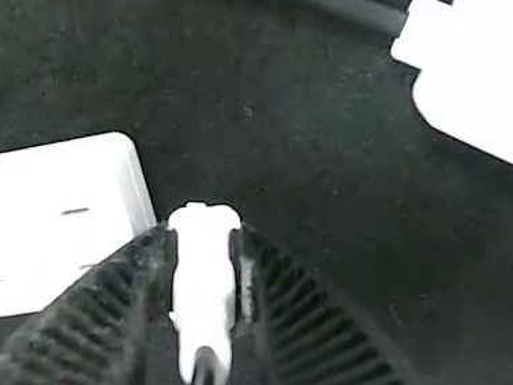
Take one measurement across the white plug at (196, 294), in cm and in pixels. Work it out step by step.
Actual size ≈ 1.2 cm
Endpoints: (172, 293), (236, 297)
Apparent size = sqrt((236 - 172)^2 + (297 - 293)^2) = 64 px
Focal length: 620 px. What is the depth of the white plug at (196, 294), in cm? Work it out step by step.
Depth = focal length * actual size / apparent size = 620 * 1.2 / 64 = 11.6 cm
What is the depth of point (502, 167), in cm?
12.3
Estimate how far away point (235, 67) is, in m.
0.119
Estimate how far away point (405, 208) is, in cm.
12.8
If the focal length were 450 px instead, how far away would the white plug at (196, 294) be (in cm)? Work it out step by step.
Depth = focal length * actual size / apparent size = 450 * 1.2 / 64 = 8.4 cm
